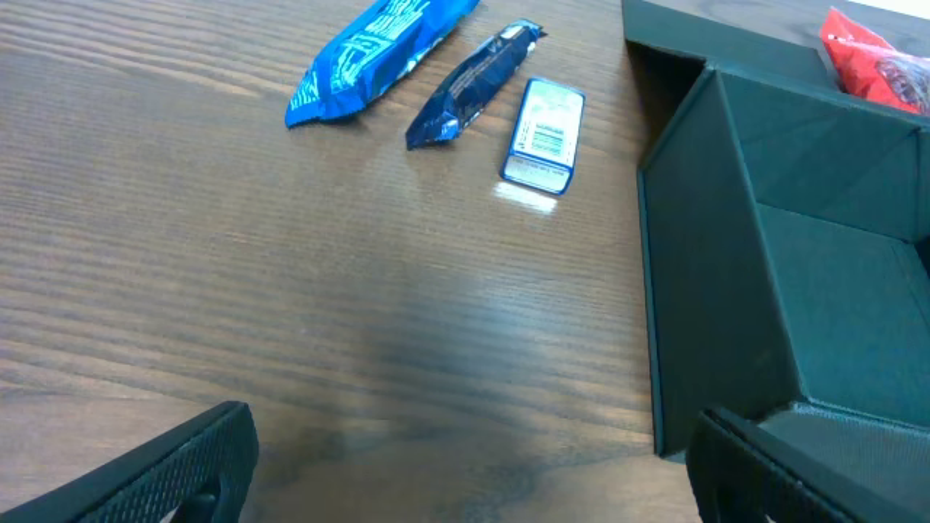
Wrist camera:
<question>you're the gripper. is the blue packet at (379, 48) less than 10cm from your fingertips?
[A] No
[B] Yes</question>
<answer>[A]</answer>
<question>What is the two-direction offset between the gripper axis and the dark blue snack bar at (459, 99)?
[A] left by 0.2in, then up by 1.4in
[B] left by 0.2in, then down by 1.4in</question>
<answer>[A]</answer>
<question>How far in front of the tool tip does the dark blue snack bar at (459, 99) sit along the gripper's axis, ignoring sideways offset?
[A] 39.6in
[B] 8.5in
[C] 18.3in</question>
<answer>[B]</answer>
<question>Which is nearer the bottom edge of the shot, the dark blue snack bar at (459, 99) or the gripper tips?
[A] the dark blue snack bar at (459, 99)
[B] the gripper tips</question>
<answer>[B]</answer>
